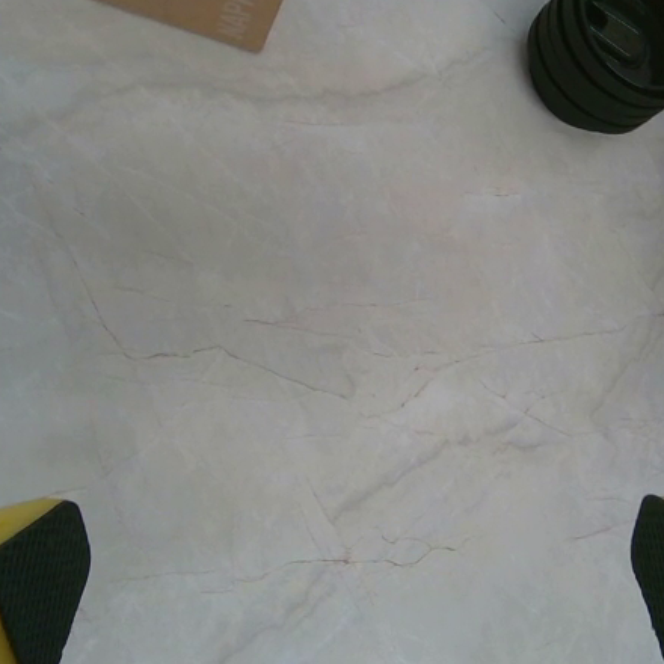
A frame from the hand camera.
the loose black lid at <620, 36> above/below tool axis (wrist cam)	6.3 centimeters up.
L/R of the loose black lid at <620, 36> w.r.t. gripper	Right.
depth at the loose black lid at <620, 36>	32.4 centimeters.
